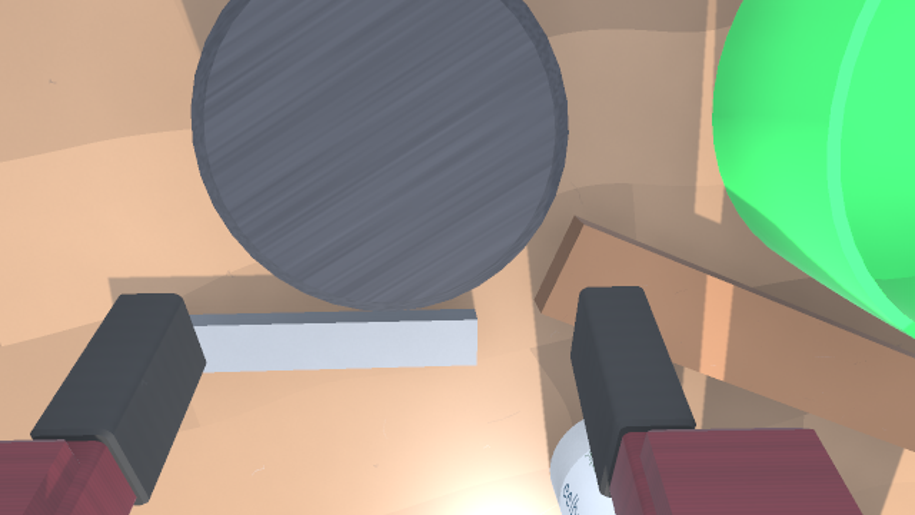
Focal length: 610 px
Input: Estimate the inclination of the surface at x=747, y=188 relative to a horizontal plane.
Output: 87 degrees
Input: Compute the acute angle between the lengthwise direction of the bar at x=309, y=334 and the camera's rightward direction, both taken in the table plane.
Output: 0 degrees
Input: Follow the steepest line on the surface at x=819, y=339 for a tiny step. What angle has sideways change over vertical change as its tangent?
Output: 90 degrees
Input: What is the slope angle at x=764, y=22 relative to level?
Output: 87 degrees
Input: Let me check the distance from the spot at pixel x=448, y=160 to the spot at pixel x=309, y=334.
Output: 3 in
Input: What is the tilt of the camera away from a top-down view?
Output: 18 degrees
